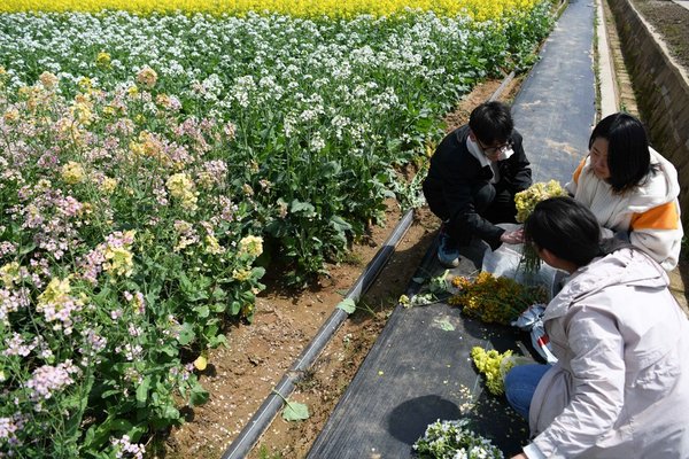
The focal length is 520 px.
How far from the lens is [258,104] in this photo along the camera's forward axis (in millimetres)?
4445

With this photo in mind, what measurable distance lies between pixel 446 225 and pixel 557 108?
4.41 m

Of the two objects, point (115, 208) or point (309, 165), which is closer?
point (115, 208)

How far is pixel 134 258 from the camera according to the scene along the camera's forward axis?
3119 mm

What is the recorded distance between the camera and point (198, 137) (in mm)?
3600

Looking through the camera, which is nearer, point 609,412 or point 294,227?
point 609,412

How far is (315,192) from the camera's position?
13.4 feet

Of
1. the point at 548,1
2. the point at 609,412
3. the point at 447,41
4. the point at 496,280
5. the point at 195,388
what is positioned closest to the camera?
the point at 609,412

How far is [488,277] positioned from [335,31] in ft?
21.1

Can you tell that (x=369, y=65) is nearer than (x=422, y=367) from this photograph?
No

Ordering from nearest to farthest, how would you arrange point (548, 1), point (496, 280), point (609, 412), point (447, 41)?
point (609, 412) < point (496, 280) < point (447, 41) < point (548, 1)

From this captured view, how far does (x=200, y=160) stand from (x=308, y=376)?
1.66m

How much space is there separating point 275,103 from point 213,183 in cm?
171

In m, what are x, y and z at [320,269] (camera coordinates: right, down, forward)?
(-0.20, 0.33, 4.34)

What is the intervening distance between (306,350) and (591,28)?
15083mm

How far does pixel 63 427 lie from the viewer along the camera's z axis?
7.02 ft

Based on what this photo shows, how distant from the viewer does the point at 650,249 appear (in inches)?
119

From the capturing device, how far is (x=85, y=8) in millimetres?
11086

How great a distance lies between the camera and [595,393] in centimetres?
205

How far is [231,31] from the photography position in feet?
24.4

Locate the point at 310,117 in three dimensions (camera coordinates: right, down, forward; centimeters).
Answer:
(-25, -83, 388)

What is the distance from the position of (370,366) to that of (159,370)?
4.57 feet

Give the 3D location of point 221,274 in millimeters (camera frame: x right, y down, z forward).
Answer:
(-777, 286, 3281)
